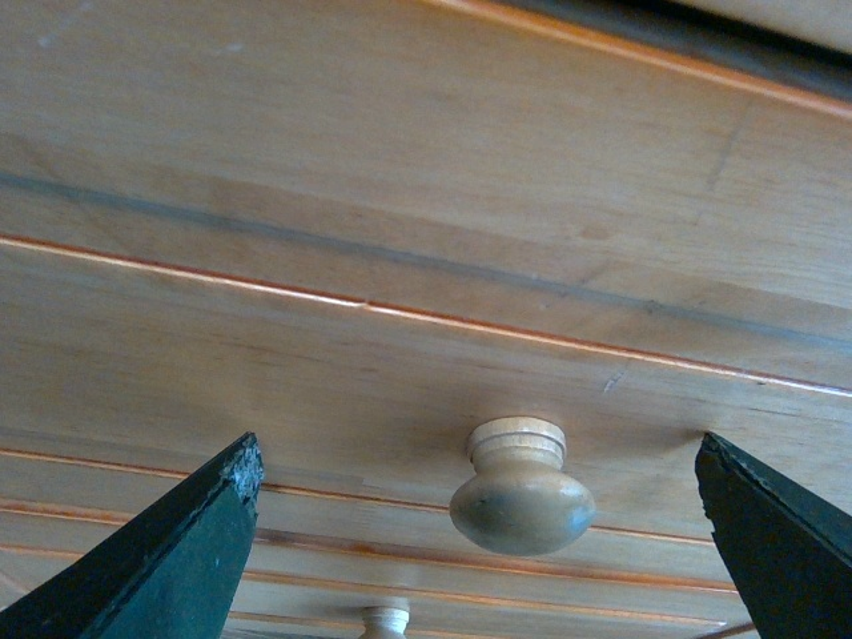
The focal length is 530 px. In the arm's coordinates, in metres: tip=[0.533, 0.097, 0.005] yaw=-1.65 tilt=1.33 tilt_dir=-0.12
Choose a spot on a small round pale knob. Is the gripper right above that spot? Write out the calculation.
Small round pale knob: at (522, 506)
Going straight down, the gripper lands at: (468, 444)
Offset right in the picture ≈ 0.007 m
Offset up in the picture ≈ -0.014 m
Picture right, in the arm's axes = (cos(yaw), sin(yaw)) = (cos(-1.65), sin(-1.65)) = (-0.079, -0.997)
Picture up, in the arm's axes = (-sin(yaw), cos(yaw)) = (0.997, -0.079)
Move = offset right × picture right + offset up × picture up = 0.007 × (-0.079, -0.997) + (-0.014) × (0.997, -0.079) = (-0.015, -0.006) m
Goal = tip + move = (0.533, 0.097) + (-0.015, -0.006) = (0.518, 0.091) m
Length of the move = √((-0.015)² + (-0.006)²) = 0.016 m
Lined up (within 0.02 m)? 0.016 < 0.02, so yes
